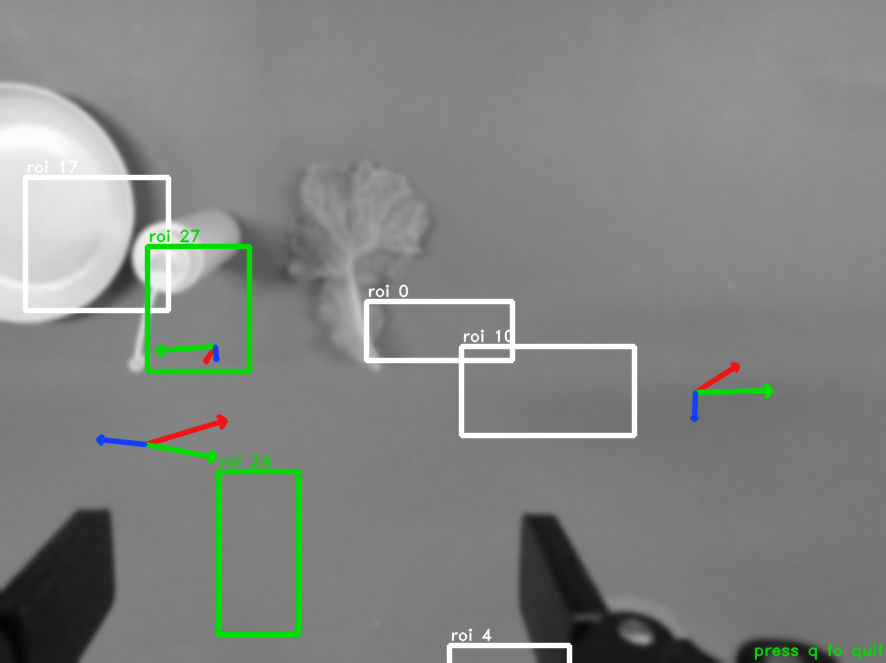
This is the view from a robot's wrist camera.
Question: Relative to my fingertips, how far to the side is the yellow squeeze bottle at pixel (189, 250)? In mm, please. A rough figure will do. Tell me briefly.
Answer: From here, 103mm to the left.

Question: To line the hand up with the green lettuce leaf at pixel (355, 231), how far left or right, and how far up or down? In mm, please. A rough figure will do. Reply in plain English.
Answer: 3mm to the right and 50mm up to line up with the green lettuce leaf at pixel (355, 231).

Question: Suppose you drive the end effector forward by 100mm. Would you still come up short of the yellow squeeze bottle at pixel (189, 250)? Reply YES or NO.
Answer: YES

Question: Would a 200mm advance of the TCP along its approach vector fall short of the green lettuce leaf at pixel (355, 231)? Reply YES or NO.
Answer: YES

